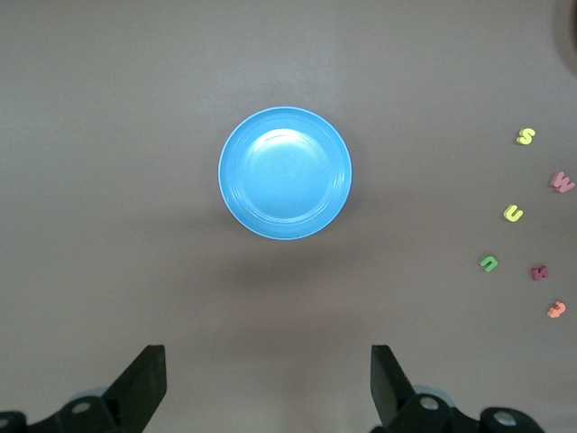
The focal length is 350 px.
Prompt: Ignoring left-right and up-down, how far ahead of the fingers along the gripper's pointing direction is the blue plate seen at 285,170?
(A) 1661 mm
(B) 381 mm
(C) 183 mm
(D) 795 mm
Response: B

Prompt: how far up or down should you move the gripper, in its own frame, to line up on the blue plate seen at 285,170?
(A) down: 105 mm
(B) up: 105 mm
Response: B

